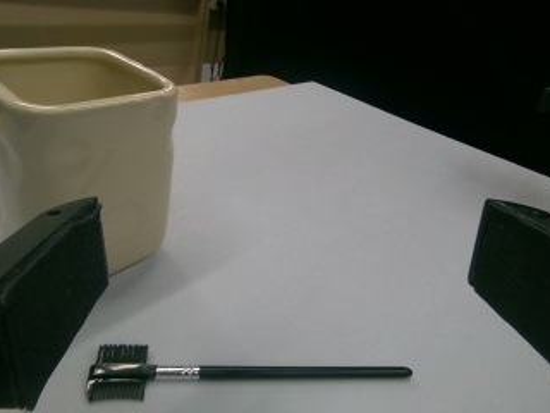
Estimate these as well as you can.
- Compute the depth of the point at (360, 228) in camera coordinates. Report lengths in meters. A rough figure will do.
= 0.32
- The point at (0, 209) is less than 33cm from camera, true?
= Yes
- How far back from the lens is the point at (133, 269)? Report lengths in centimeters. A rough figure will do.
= 22
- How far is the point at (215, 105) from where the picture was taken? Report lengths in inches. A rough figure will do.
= 19
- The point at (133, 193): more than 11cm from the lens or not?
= Yes
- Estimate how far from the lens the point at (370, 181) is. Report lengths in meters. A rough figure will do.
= 0.40
